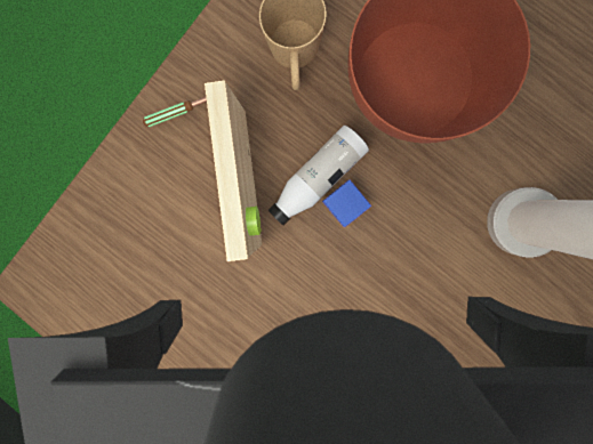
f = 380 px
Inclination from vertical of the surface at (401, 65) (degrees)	90
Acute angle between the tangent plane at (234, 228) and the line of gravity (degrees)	90
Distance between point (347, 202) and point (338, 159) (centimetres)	6
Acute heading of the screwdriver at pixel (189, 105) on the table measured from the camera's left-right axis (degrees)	20
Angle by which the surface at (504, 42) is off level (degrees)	82
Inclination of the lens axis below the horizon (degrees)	87
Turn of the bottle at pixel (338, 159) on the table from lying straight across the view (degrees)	45
